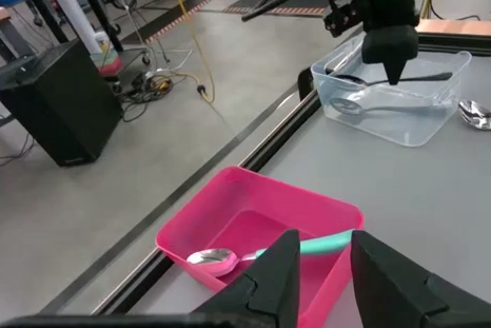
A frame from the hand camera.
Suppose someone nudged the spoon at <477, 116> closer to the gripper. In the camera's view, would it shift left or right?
left
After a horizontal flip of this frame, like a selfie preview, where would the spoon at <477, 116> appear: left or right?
left
